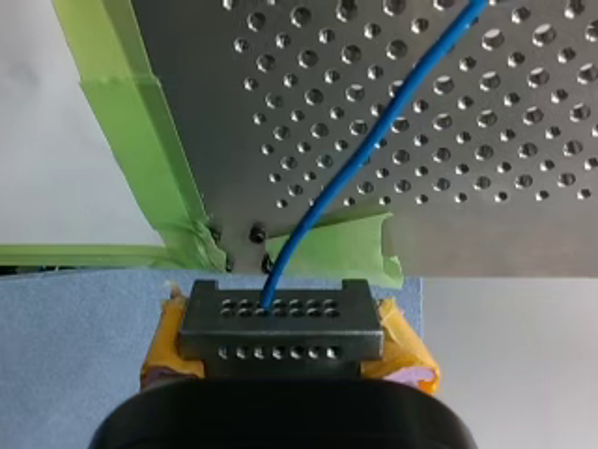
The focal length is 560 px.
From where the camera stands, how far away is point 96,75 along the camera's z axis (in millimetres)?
291

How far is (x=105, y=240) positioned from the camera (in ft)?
1.294

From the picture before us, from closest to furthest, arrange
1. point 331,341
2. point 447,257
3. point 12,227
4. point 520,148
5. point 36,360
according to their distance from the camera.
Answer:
1. point 331,341
2. point 520,148
3. point 447,257
4. point 12,227
5. point 36,360

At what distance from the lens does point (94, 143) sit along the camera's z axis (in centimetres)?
32.6

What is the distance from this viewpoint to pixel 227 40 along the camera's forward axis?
267 mm

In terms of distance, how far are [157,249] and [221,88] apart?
0.149 m

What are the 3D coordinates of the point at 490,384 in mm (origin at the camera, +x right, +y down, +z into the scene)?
(213, 178, 636)

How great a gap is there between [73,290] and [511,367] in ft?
1.467

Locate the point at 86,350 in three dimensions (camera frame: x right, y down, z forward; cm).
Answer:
(-17.7, 10.5, 46.0)

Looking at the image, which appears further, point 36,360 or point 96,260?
point 36,360

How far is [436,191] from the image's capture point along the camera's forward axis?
0.316 m

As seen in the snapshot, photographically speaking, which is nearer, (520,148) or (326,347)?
(326,347)

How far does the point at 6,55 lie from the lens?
29.2 cm

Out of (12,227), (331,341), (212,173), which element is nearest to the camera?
(331,341)

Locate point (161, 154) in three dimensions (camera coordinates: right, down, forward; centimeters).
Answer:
(-8.0, -4.1, 32.3)

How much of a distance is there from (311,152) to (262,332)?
0.682 ft

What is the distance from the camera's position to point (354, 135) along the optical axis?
296 millimetres

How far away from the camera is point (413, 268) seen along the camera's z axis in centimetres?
36.4

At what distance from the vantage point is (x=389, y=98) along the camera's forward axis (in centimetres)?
27.9

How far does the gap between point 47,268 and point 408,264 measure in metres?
0.275

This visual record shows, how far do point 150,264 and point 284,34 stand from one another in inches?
8.32

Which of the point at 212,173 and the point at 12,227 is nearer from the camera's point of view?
the point at 212,173

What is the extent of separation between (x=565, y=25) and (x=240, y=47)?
141 millimetres
